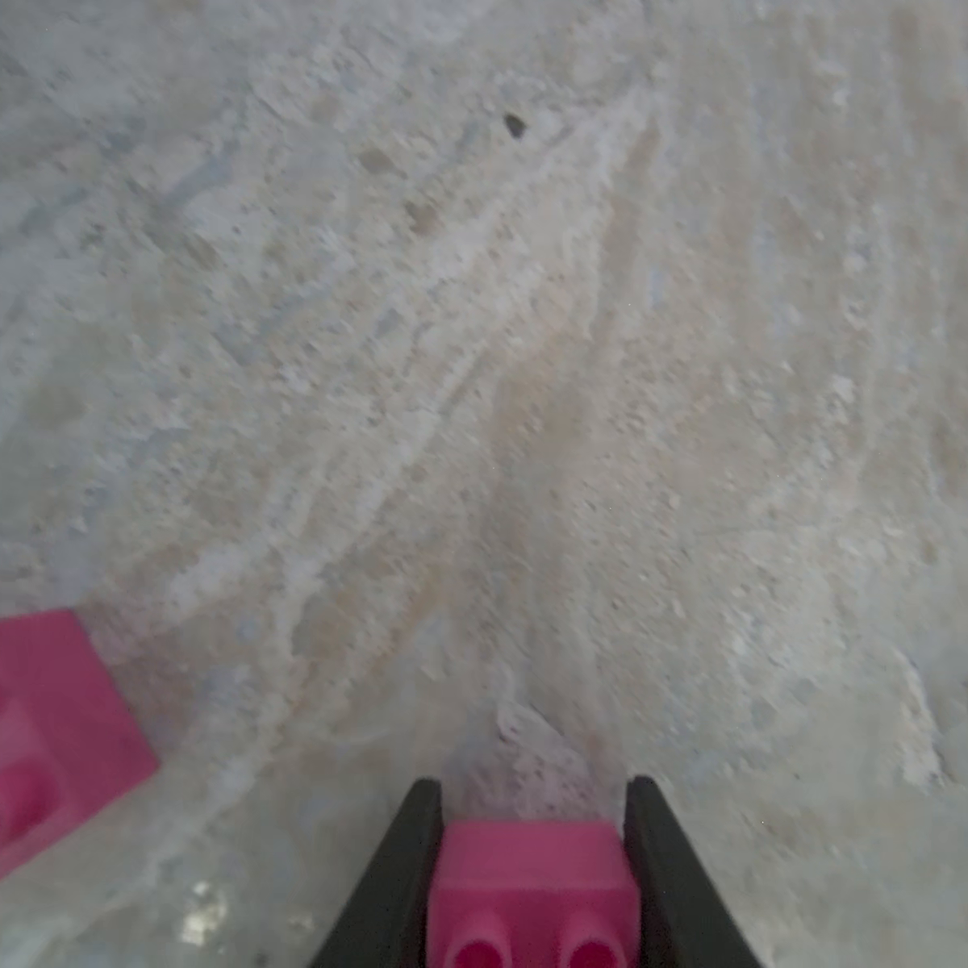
<question>Quick one: fingertip distance to the pink block located at (493, 902), in inches?</question>
<answer>Approximately 1.0 in</answer>
